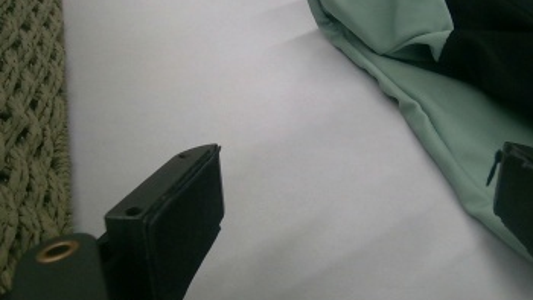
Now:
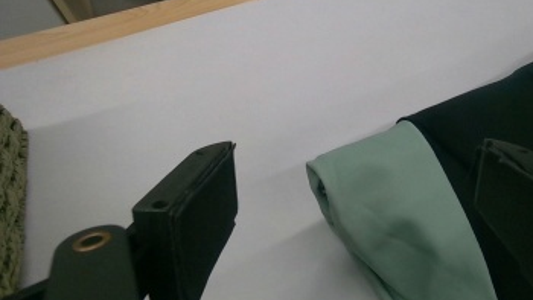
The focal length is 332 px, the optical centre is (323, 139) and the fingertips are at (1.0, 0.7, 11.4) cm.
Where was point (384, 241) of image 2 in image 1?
out of view
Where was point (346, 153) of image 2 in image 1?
out of view
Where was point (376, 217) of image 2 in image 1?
out of view
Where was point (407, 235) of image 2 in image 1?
out of view
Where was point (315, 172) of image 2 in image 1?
out of view
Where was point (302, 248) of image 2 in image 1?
[293, 49]
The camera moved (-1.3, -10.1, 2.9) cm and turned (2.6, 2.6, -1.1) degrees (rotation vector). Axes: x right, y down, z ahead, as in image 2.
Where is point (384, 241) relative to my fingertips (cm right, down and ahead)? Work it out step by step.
In image 1: out of view, so can't triangulate
Estimated depth ~ 13.0 cm
Right of the camera = (x - centre x) * depth / focal length = (384 - 323) * 13.0 / 332 = 2.4 cm
Down from the camera = (y - centre y) * depth / focal length = (241 - 139) * 13.0 / 332 = 4.0 cm
Offset = (right, down, depth) - fingertips = (2.4, 4.0, 13.0) - (1.0, 0.7, 11.4) = (1.4, 3.3, 1.6) cm
Between the fingers? no
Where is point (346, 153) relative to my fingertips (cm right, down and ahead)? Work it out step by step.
In image 1: out of view, so can't triangulate
Estimated depth ~ 14.7 cm
Right of the camera = (x - centre x) * depth / focal length = (346 - 323) * 14.7 / 332 = 1.0 cm
Down from the camera = (y - centre y) * depth / focal length = (153 - 139) * 14.7 / 332 = 0.6 cm
Offset = (right, down, depth) - fingertips = (1.0, 0.6, 14.7) - (1.0, 0.7, 11.4) = (0.0, -0.1, 3.3) cm
Between the fingers? no
